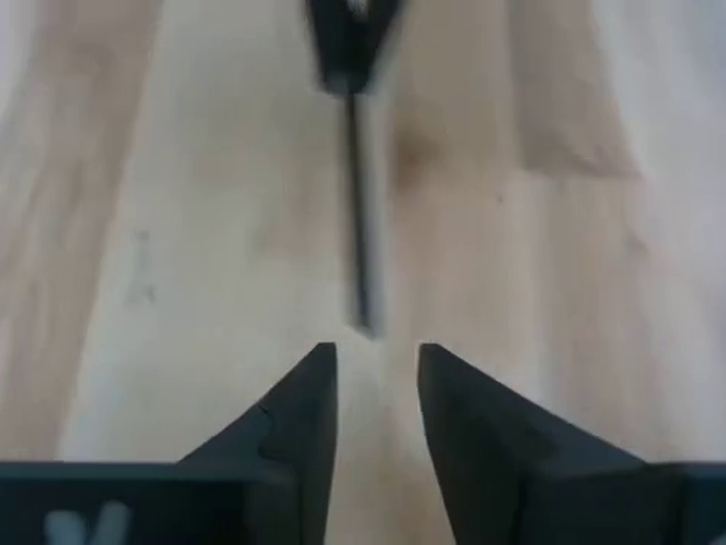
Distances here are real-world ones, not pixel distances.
The distance of the spot at <431, 88> from the spot at <322, 146> is about 4.4cm.
From the lens, the spot at <6, 335> is about 13.2cm away.
Of the two, the spot at <180, 308> and the spot at <431, 88>, the one nearest the camera is the spot at <180, 308>.
The estimated depth of the spot at <353, 495> from the camera is 12.5cm.
